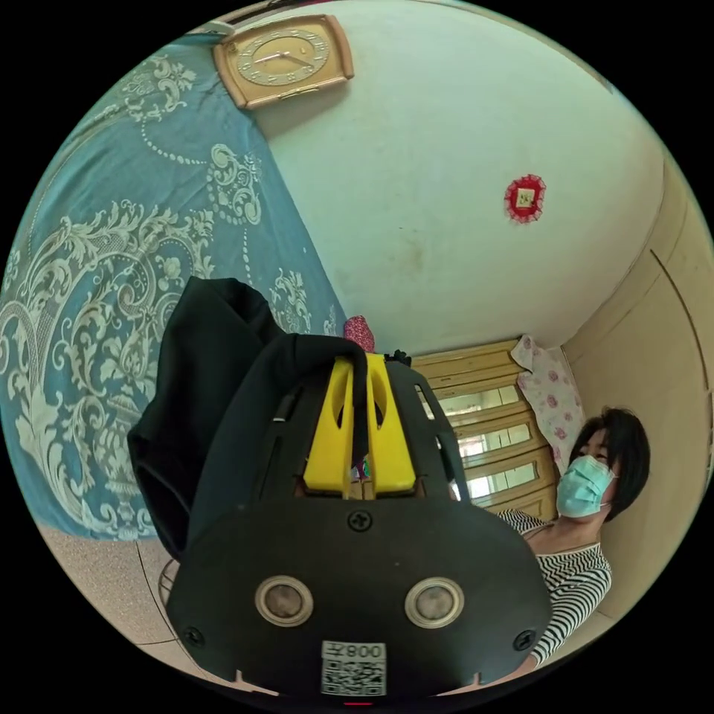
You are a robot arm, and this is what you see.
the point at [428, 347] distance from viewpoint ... 90.2 in
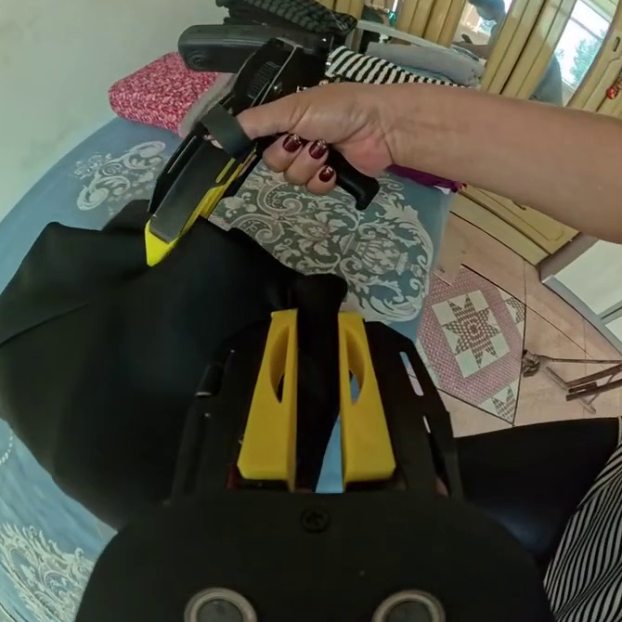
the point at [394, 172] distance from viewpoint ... 22.0 in
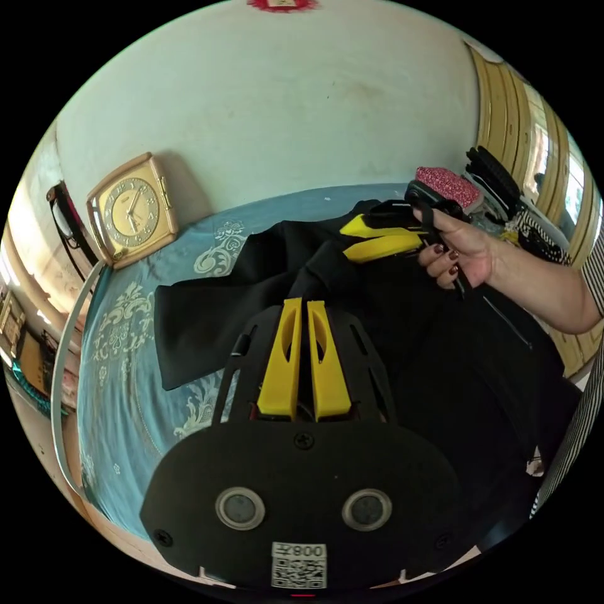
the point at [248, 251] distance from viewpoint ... 16.0 in
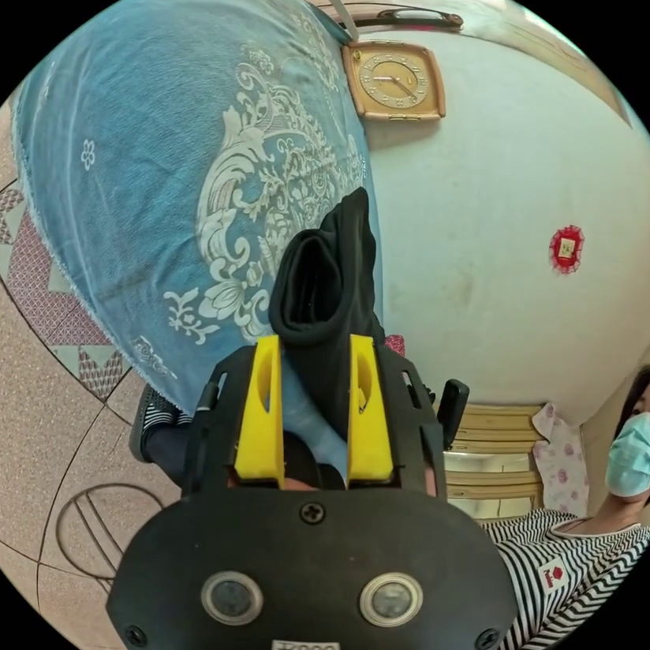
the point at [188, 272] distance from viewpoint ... 6.4 in
